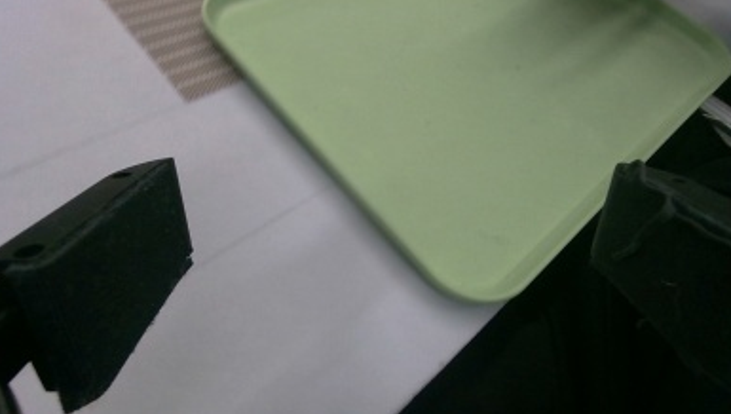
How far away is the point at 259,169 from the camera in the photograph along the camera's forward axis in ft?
0.732

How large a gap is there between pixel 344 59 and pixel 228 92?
0.080m

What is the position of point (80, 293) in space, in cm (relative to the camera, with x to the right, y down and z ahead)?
(-4.2, 1.3, 6.0)

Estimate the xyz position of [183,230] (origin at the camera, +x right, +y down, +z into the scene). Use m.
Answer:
(-0.038, 0.005, 0.086)

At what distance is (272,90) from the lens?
24.9cm

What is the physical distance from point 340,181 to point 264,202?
1.65 inches

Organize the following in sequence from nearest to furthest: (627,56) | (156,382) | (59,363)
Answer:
(59,363) → (156,382) → (627,56)

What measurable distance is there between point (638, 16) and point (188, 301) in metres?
0.449

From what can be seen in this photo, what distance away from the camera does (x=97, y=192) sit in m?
0.071

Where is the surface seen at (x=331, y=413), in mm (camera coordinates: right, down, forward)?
(-14, 85, 168)

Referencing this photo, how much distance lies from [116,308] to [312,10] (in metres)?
0.276

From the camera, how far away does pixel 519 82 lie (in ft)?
0.985

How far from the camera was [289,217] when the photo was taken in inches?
8.36

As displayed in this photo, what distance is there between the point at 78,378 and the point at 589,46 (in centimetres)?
39.7

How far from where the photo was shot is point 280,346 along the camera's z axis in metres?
0.178

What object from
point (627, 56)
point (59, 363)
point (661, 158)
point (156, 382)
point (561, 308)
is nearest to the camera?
point (59, 363)

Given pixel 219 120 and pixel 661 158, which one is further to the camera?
pixel 661 158

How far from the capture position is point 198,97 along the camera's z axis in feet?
0.785

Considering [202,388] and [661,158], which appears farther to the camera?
[661,158]

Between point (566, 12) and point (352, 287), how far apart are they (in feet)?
1.062

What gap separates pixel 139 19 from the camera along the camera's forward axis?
0.851 feet

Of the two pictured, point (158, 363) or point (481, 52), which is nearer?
point (158, 363)

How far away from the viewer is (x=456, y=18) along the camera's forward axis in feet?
1.067
